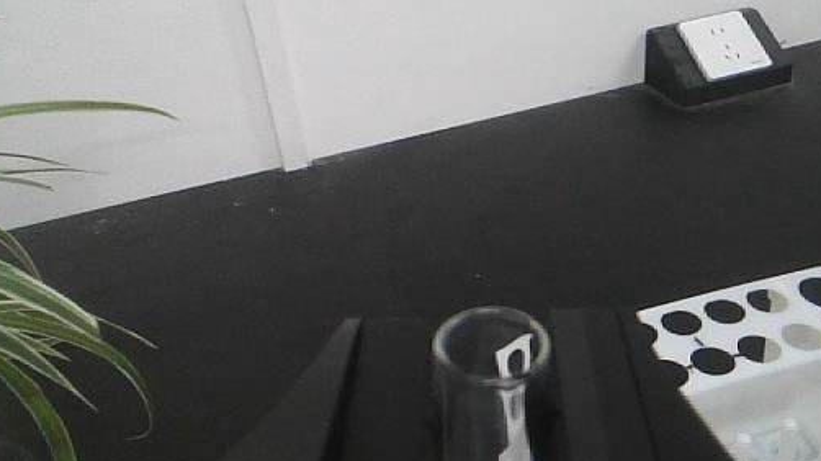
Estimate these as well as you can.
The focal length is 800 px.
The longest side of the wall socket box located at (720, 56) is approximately 15.6 cm.
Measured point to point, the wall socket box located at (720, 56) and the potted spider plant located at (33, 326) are 74.4 cm apart.
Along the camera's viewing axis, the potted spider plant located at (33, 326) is 43.4 cm out.
